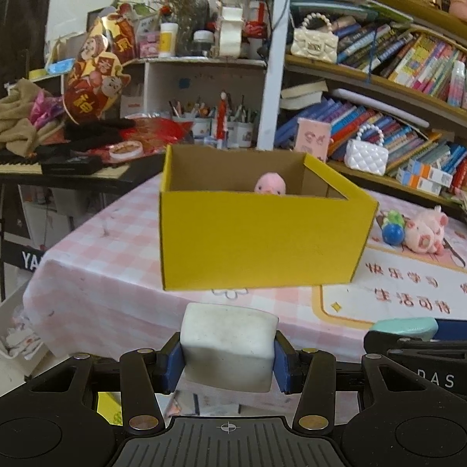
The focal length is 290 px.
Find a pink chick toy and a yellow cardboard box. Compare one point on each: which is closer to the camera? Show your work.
Pink chick toy: at (270, 183), depth ≈ 41.5 cm
Yellow cardboard box: at (224, 235), depth ≈ 29.0 cm
Compare the depths: 29.0 < 41.5
Closer: yellow cardboard box
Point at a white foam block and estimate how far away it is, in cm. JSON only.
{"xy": [227, 342], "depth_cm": 13.1}
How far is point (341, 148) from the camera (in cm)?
76.7
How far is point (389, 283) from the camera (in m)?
0.38
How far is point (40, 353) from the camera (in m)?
0.95
